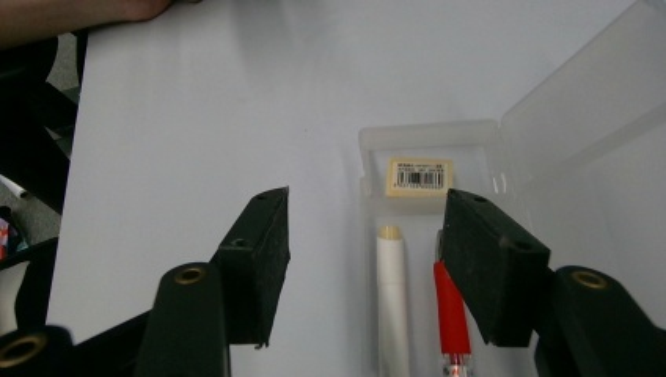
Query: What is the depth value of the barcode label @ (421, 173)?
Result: 17.4 centimeters
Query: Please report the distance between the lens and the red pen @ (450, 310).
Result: 14.5 centimeters
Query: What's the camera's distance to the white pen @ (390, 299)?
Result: 15.7 centimeters
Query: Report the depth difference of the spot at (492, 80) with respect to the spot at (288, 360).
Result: 5.2 centimeters
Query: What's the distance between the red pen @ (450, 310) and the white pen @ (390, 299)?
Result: 2.6 centimeters
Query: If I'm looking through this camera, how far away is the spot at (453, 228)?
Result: 9.5 centimeters
